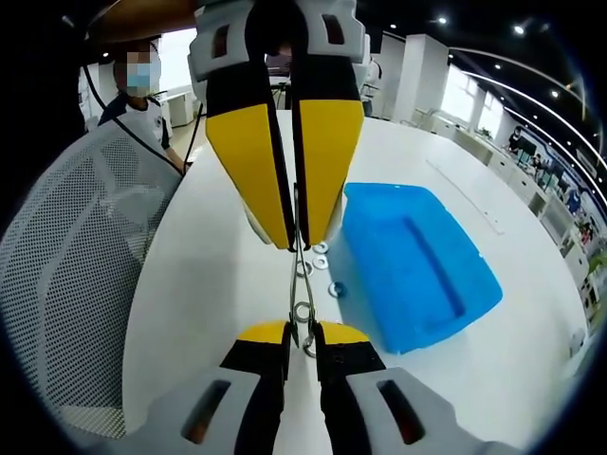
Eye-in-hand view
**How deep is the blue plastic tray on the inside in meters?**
About 0.050 metres.

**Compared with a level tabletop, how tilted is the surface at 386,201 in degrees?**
About 85°.

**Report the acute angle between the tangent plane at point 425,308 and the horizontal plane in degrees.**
About 1°.

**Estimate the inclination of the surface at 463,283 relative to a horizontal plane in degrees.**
About 84°.

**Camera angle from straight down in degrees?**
About 47°.

